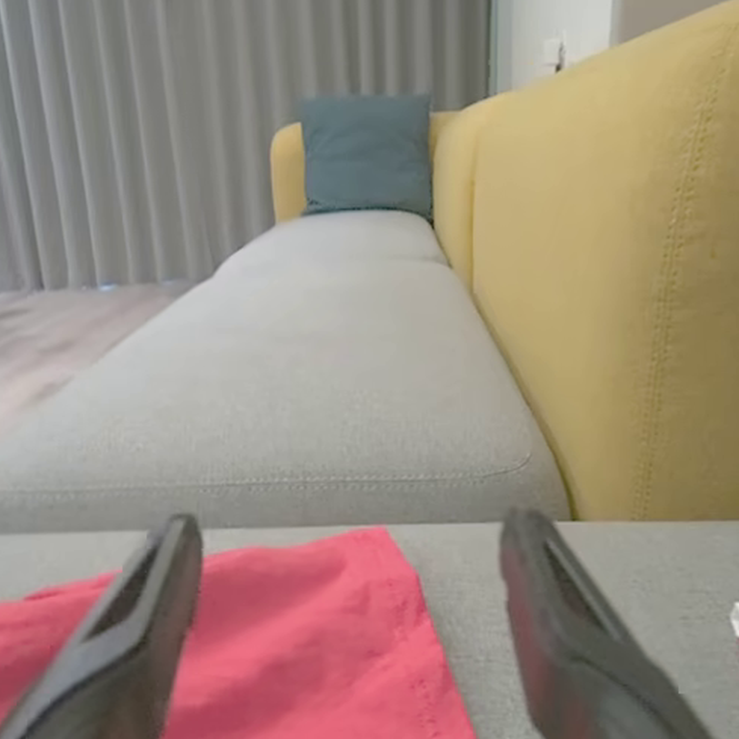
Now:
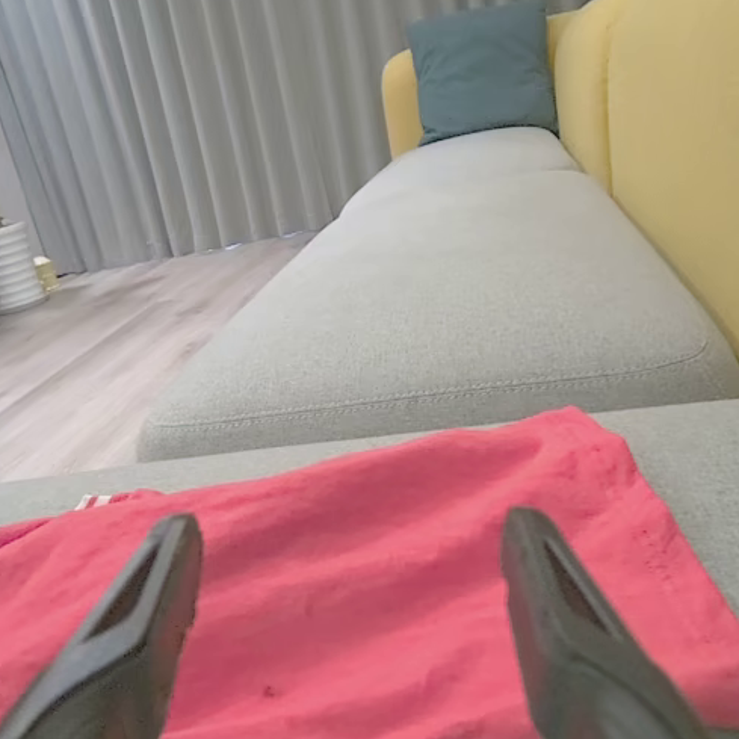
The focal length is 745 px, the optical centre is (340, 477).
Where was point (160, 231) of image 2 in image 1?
[33, 262]
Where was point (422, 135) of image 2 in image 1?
[305, 205]
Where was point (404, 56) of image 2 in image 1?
[294, 129]
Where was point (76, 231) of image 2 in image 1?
out of view
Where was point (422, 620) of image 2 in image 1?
out of view
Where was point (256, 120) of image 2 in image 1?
[144, 166]
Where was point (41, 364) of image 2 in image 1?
out of view
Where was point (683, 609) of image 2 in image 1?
out of view
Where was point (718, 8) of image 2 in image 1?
[562, 144]
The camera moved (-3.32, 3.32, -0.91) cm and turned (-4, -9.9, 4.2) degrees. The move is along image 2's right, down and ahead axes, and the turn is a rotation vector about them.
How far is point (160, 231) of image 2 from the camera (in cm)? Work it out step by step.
Match in image 1: (33, 262)
Lens distortion: small
Without the rotation = (33, 262) rotated by (4, 9.9, -4.2) degrees = (154, 236)
Shift in x = 154 - 160 = -6 px, too small to triangulate
Depth by eye ~ 397.6 cm
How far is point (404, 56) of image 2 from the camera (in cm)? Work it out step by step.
Match in image 1: (294, 129)
Lens distortion: small
Without the rotation = (294, 129) rotated by (4, 9.9, -4.2) degrees = (395, 63)
Shift in x = 395 - 404 = -9 px, too small to triangulate
Depth by eye ~ 267.5 cm
